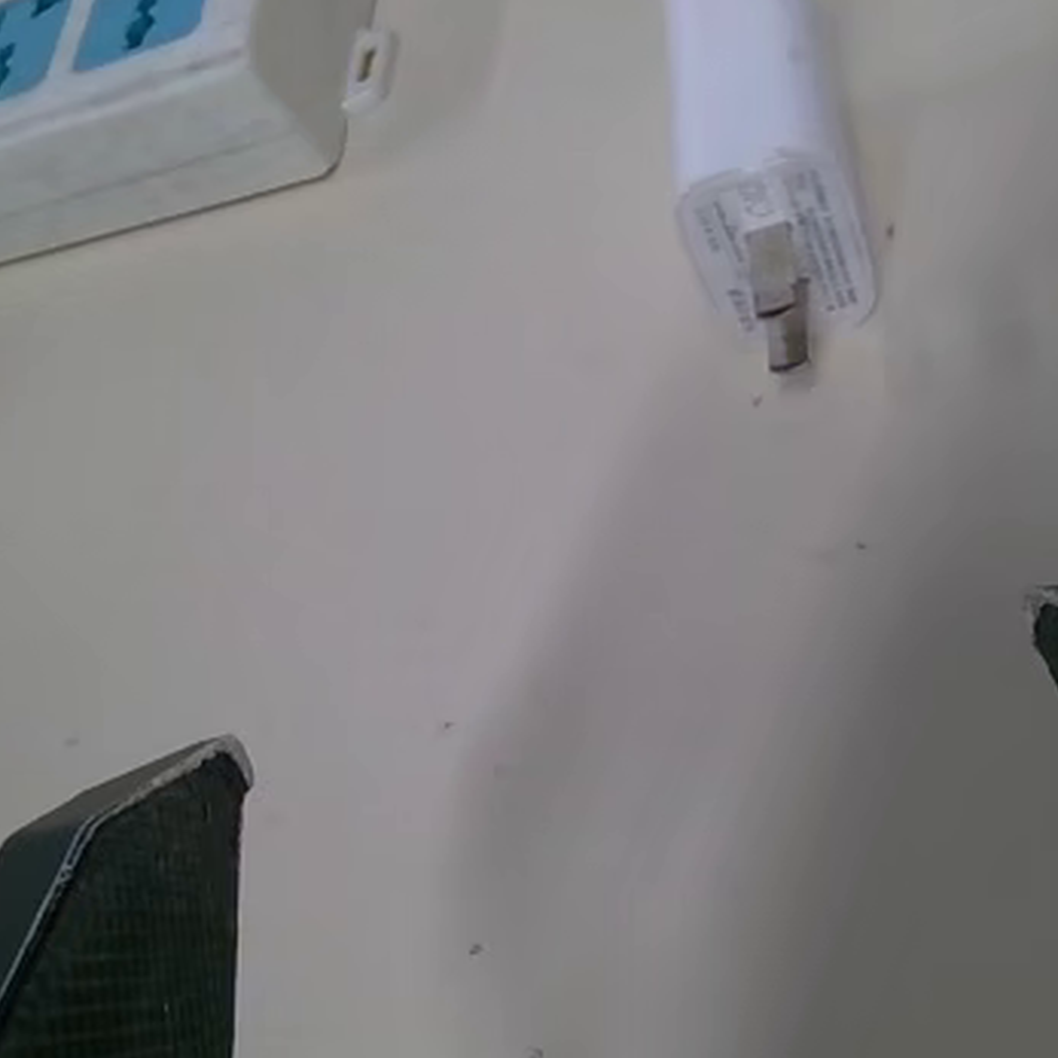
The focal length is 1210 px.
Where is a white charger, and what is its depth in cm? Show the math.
Location: (769, 199)
Endpoints: (679, 175), (845, 134)
Apparent size = √((845 − 679)² + (175 − 134)²) = 171 px
True size ≈ 2.3 cm
Distance = focal length × true size ÷ apparent size = 1210 × 2.3 ÷ 171 = 16.3 cm
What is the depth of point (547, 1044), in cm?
15.7
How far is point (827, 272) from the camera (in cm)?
17.1
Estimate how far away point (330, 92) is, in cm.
23.9
